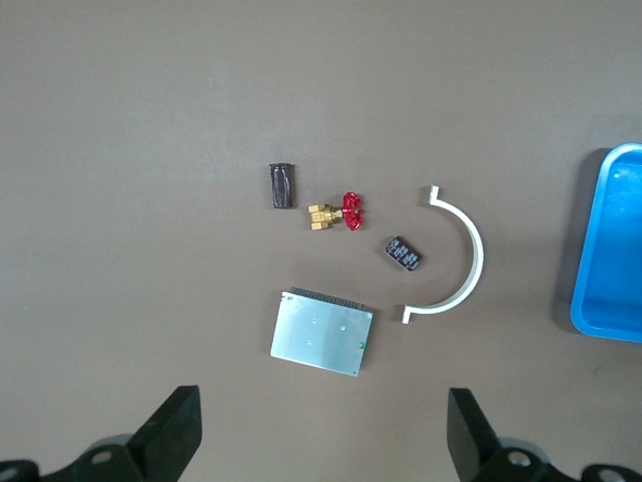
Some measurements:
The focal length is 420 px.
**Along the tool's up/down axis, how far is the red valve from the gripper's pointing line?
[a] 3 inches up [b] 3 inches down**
a

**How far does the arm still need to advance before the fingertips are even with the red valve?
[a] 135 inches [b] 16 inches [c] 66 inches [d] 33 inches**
b

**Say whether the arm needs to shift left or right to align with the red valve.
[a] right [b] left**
a

